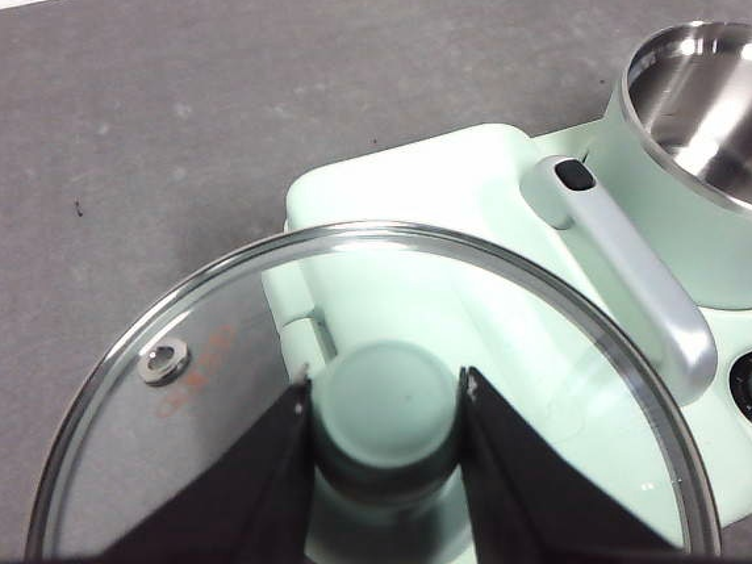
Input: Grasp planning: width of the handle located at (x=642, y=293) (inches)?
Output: 1.4 inches
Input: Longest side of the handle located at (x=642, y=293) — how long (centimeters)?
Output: 13.6 centimeters
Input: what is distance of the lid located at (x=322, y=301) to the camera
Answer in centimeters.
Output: 18.6 centimeters
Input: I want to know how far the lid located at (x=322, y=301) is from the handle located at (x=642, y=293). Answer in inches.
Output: 6.6 inches
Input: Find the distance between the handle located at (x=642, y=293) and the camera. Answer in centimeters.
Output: 27.8 centimeters
